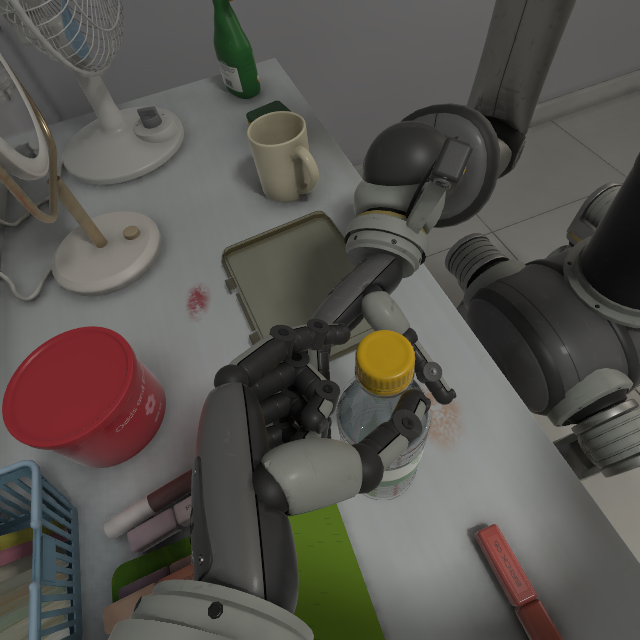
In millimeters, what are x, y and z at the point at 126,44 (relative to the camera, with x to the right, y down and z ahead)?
(-514, -732, 1122)

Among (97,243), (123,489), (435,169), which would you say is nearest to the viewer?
(435,169)

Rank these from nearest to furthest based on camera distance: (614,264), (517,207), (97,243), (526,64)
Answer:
(526,64)
(97,243)
(614,264)
(517,207)

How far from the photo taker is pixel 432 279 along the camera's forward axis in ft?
1.679

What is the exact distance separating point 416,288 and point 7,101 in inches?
18.67

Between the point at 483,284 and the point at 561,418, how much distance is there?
26.1cm

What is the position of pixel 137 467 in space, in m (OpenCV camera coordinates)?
(-0.182, 0.147, 0.422)

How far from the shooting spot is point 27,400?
0.381m

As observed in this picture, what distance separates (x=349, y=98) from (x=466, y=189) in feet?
4.098

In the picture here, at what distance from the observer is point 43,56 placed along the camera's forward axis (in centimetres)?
107.9

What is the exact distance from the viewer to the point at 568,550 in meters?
0.344

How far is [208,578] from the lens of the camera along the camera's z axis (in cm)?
13.2

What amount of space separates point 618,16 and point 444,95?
732 mm

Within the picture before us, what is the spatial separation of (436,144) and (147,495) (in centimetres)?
39.3

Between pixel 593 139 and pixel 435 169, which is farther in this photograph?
pixel 593 139

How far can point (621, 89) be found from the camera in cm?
188.8

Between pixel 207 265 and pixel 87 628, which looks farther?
pixel 207 265

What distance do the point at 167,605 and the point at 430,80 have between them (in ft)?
5.757

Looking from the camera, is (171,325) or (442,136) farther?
(171,325)

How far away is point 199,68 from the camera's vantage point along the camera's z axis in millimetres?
1229

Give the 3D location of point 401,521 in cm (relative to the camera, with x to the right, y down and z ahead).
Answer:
(7.1, 17.6, 36.9)

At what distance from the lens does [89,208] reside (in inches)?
26.02

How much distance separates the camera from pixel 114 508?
402 millimetres
